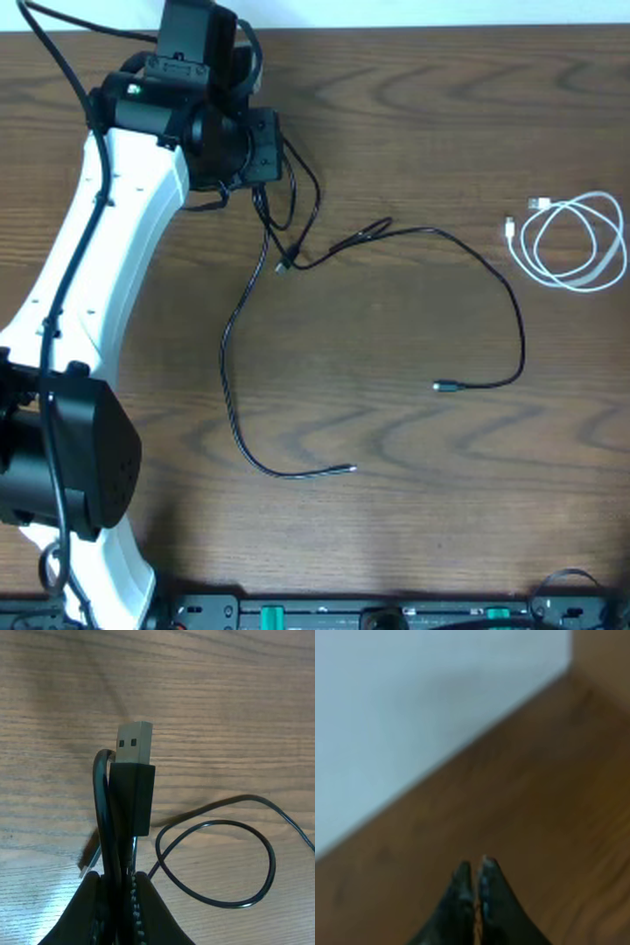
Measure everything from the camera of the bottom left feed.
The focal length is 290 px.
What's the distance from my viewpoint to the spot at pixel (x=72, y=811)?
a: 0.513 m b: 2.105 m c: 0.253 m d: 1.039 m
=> c
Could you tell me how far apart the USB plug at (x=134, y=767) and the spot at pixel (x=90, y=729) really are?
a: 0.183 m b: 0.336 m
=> a
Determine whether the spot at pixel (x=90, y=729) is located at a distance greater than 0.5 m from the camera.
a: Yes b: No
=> b
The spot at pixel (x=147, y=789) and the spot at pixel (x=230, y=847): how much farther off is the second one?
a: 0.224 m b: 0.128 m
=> a
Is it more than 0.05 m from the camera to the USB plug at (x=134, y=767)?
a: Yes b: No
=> a
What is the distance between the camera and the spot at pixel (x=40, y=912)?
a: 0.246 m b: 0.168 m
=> a
